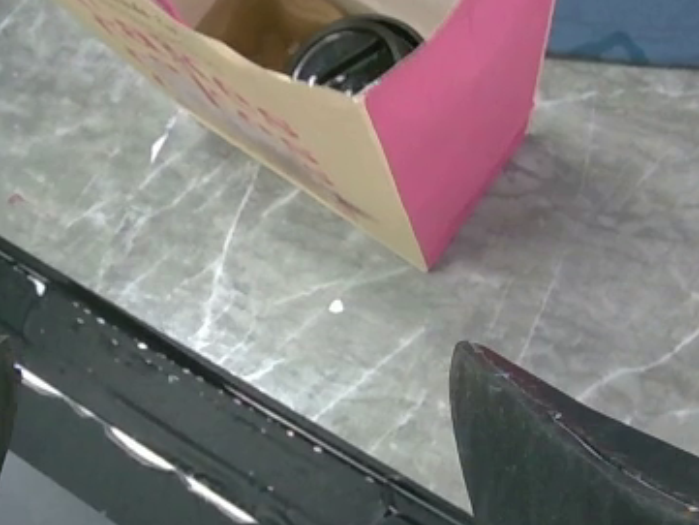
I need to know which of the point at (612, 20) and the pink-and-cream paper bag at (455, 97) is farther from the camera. the point at (612, 20)
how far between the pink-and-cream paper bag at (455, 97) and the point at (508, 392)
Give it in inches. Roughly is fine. around 8 in
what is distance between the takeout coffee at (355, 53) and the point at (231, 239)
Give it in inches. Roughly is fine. around 7 in
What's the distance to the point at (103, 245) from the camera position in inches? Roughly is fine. around 21 in
